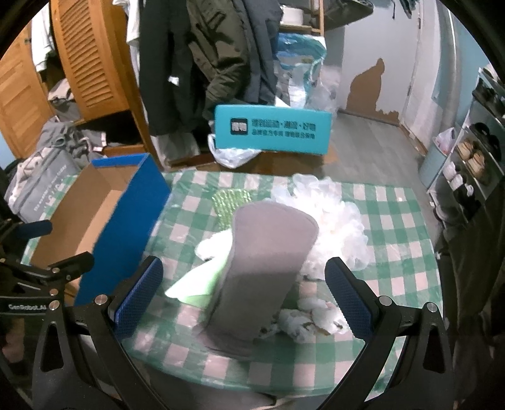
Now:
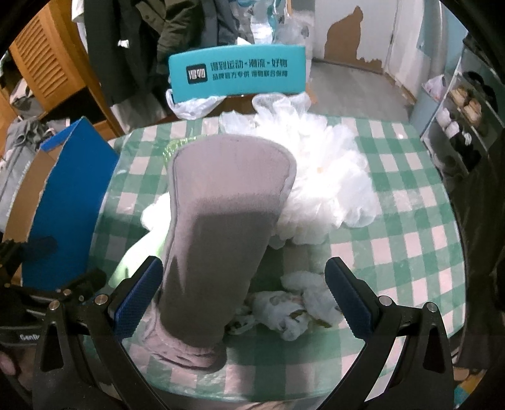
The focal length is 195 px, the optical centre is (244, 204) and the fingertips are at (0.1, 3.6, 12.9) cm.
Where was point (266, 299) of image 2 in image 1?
[288, 313]
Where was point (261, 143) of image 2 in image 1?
[300, 214]
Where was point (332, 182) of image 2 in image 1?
[339, 240]
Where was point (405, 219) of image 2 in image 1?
[394, 266]
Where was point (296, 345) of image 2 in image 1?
[303, 350]
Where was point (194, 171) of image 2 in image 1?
[254, 225]
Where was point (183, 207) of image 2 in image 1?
[240, 249]
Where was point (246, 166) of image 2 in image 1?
[287, 228]
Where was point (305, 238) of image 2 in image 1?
[317, 275]
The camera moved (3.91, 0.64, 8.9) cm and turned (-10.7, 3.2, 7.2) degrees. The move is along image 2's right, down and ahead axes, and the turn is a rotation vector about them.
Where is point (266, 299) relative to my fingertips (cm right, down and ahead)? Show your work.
Match in image 1: (288, 313)
Lens distortion: too large to triangulate
Estimated depth ≈ 16.0 cm
Right of the camera ≈ 2.0 cm
Down from the camera ≈ 8.6 cm
From the fingertips = (right, down, depth) - fingertips = (2.0, 8.6, 16.0) - (0.1, 3.6, 12.9) = (1.9, 5.0, 3.1) cm
Between the fingers? no
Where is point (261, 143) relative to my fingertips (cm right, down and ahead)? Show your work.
Match in image 1: (300, 214)
Lens distortion: too large to triangulate
Estimated depth ≈ 13.7 cm
Right of the camera = (x - centre x) · depth / focal length = (261 - 244) · 13.7 / 195 = 1.2 cm
Down from the camera = (y - centre y) · depth / focal length = (143 - 204) · 13.7 / 195 = -4.3 cm
From the fingertips = (right, down, depth) - fingertips = (1.2, -4.3, 13.7) - (0.1, 3.6, 12.9) = (1.1, -7.9, 0.8) cm
Between the fingers? no
